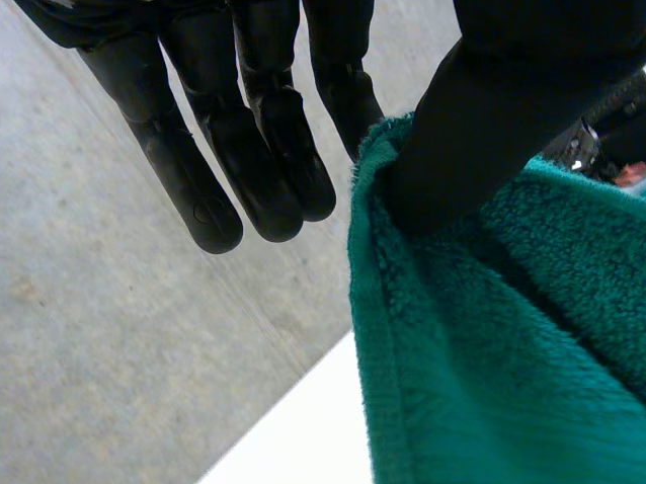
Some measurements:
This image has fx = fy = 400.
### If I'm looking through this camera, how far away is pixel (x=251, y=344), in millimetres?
About 716 millimetres from the camera.

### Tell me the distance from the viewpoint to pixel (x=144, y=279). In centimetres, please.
It's 65.8 centimetres away.

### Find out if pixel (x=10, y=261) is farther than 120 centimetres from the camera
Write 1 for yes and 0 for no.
0

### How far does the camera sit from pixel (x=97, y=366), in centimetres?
It's 61.3 centimetres away.

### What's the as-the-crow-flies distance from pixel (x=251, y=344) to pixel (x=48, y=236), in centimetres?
Just about 37.0 centimetres.

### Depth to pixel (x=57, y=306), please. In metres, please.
Close to 0.602 metres.

